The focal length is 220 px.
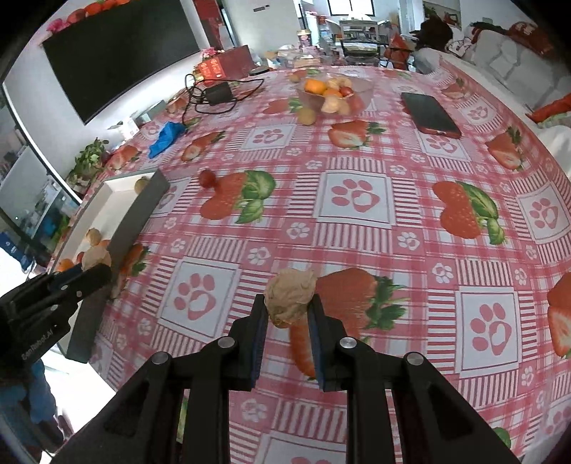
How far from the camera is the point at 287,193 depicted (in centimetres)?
22.1

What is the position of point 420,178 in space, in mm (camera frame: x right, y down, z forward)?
(142, -69, 198)

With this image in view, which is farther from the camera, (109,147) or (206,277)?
(109,147)

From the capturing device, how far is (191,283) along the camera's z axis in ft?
0.612

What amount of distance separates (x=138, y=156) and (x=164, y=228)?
32.9 cm

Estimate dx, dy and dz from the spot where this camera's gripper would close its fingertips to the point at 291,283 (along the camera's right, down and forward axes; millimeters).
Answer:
(1, -17, -25)

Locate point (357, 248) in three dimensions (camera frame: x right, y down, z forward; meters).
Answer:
(0.056, 0.004, 0.171)

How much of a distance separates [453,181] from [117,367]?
0.412 meters

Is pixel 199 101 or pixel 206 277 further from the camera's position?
pixel 199 101

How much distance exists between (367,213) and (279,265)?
0.091 metres

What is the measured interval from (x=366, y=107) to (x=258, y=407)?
0.382 m

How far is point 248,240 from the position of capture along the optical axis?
200 mm

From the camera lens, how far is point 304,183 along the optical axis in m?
0.225

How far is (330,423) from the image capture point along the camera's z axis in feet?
0.346

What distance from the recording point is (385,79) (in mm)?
386

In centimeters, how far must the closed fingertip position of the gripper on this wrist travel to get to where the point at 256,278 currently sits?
5.5

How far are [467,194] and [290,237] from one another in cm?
19.8

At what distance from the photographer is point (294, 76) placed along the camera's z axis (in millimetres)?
473

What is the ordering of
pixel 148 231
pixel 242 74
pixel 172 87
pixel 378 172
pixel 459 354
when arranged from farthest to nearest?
pixel 242 74 → pixel 172 87 → pixel 148 231 → pixel 378 172 → pixel 459 354

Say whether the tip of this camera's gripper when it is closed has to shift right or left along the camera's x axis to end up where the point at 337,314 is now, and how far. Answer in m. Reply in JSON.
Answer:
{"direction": "right", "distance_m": 0.034}

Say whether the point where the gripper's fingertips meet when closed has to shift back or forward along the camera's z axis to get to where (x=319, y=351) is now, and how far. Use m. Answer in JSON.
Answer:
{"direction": "back", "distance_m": 0.054}

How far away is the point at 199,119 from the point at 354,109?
1.159ft

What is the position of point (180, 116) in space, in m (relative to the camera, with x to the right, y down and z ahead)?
(-0.307, -0.362, 0.496)

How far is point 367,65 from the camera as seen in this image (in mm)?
620

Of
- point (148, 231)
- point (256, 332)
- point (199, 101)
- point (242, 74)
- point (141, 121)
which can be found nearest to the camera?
point (256, 332)

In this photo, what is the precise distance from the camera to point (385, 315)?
0.139 m

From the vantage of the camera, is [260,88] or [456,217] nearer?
[456,217]
